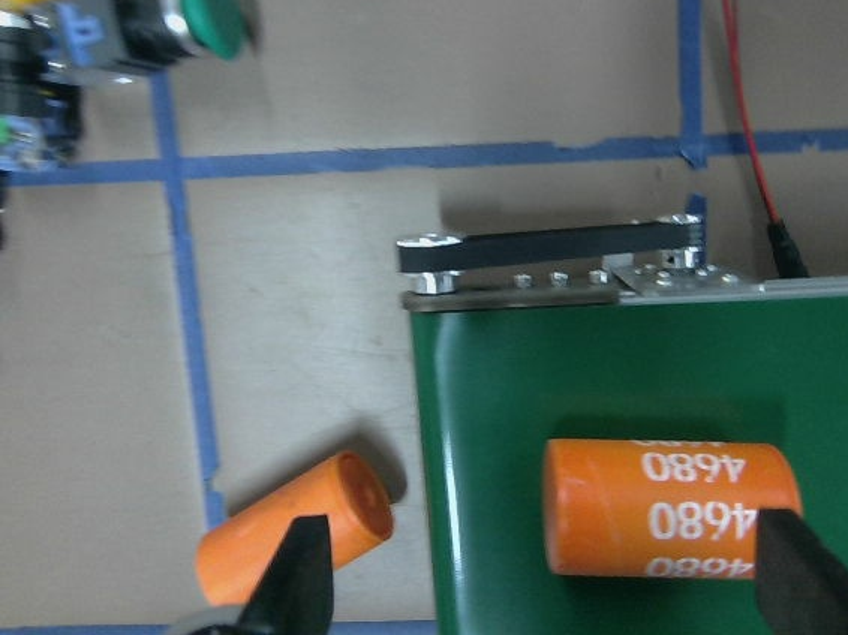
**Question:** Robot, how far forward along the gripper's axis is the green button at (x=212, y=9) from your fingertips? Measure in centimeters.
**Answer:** About 13.3 cm.

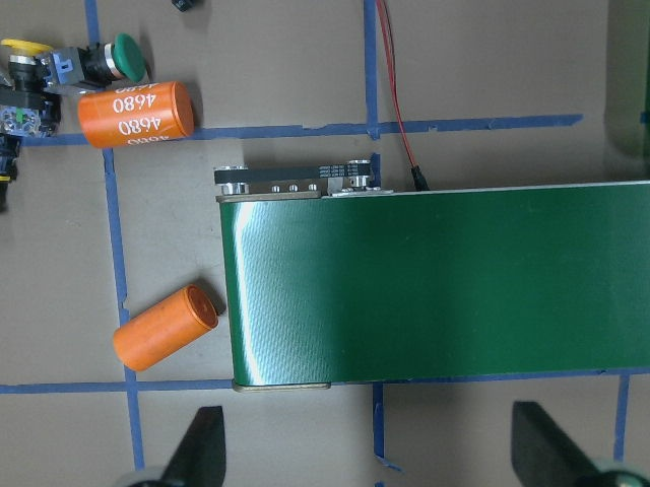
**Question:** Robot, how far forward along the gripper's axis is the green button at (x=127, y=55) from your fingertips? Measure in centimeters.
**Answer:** About 23.8 cm.

